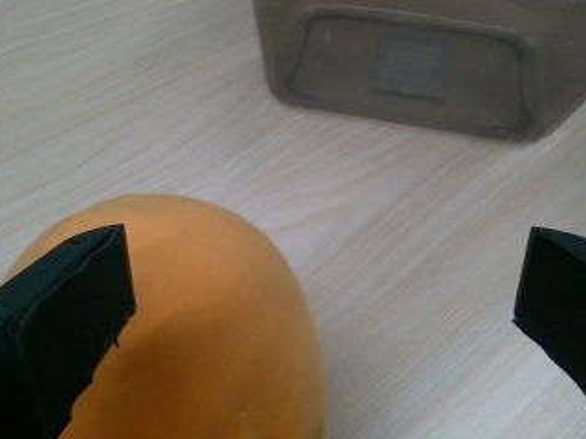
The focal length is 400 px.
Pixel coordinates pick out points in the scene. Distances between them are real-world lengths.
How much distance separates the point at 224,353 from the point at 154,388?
0.021 meters

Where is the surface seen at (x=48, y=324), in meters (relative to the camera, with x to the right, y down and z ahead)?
(-0.038, 0.016, 0.060)

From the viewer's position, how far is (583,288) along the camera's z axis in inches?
2.80

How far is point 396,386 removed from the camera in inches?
7.57

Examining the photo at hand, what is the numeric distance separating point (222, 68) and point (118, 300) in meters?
0.264

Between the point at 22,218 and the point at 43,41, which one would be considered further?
the point at 43,41

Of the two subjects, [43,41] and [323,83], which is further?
[43,41]

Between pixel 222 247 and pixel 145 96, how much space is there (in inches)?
8.20

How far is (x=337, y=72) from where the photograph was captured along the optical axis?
0.936 feet

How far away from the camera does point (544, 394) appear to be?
190 millimetres

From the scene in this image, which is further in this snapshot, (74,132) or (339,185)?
(74,132)

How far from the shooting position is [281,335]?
126mm

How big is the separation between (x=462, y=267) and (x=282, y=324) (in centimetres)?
13.7

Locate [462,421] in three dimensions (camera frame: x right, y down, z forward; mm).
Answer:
(79, 94, 185)

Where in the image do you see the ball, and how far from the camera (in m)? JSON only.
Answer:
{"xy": [202, 337], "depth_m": 0.115}

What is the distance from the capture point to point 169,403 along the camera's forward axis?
110mm

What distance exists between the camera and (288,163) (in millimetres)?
260

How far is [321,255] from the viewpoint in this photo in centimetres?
22.7
